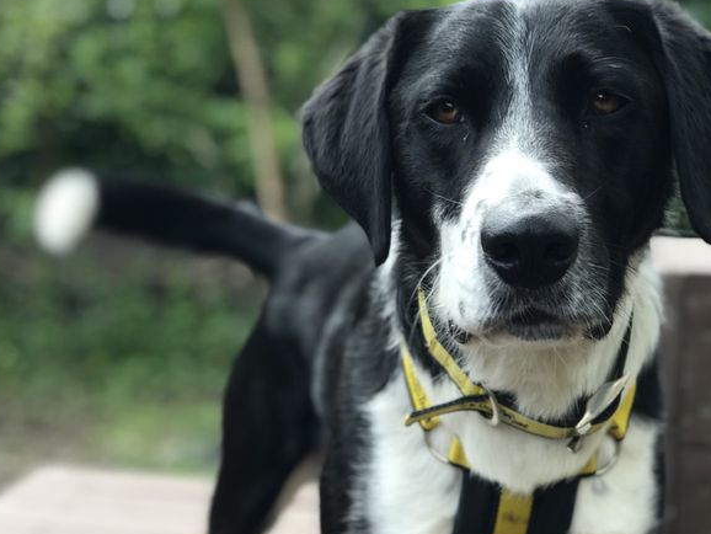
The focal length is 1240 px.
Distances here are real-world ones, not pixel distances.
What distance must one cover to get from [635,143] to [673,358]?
3.07 feet

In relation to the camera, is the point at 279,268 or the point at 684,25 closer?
the point at 684,25

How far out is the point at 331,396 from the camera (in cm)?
209

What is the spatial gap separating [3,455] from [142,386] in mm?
1120

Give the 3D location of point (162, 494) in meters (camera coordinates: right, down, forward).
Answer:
(-0.62, 0.73, 4.01)

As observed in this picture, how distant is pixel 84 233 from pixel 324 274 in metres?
0.61

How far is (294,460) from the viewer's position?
2336mm

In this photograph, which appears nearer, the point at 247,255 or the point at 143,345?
the point at 247,255

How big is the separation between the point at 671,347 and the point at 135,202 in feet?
3.82

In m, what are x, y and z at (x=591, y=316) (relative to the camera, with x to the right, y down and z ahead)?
(0.31, 0.07, 1.61)

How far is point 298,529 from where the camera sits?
3.72m

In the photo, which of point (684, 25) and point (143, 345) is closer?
point (684, 25)

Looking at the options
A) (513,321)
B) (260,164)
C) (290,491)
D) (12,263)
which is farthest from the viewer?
(12,263)

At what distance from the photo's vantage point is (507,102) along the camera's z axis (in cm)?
169

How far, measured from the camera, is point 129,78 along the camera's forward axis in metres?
6.64

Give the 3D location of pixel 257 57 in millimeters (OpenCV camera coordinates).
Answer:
(-484, -1038, 6128)

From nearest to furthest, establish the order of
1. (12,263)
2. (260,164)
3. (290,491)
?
(290,491)
(260,164)
(12,263)

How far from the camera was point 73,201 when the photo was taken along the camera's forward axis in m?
2.62

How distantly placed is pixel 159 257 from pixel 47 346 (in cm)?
98

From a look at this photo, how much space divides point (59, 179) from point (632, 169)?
1.42 metres

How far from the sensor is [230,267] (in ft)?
24.6

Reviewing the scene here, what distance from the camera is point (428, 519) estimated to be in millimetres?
1839

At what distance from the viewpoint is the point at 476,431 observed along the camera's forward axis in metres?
1.84
